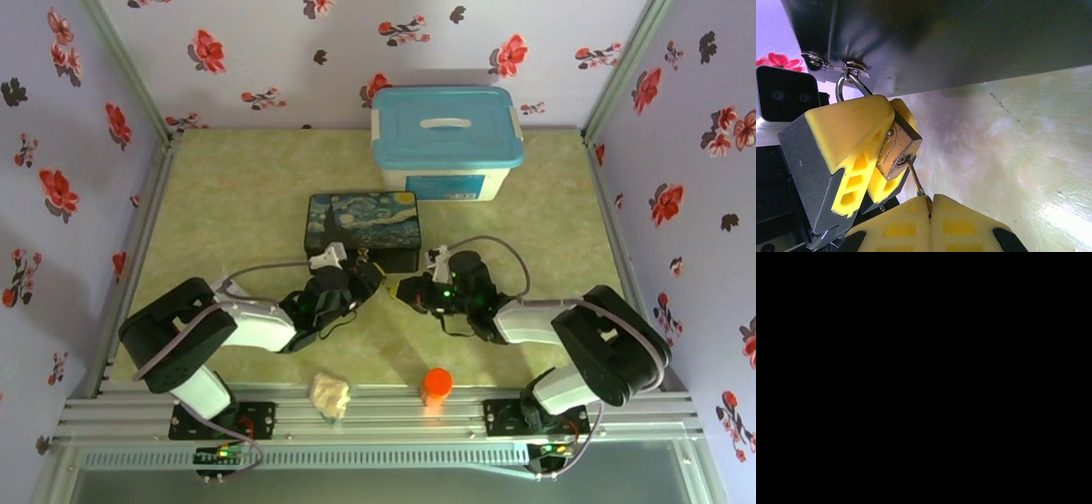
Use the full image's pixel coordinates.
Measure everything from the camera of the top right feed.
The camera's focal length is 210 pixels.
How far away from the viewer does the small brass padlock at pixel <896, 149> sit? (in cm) About 9.7 centimeters
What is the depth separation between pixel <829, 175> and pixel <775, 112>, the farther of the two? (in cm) About 5.3 centimeters
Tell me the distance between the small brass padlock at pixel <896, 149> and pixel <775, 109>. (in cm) About 10.1 centimeters
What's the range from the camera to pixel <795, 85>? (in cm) About 15.4 centimeters
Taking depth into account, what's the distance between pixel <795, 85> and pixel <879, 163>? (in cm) About 10.4 centimeters
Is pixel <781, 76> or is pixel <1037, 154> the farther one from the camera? Pixel <781, 76>
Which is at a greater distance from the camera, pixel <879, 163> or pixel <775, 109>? Pixel <775, 109>
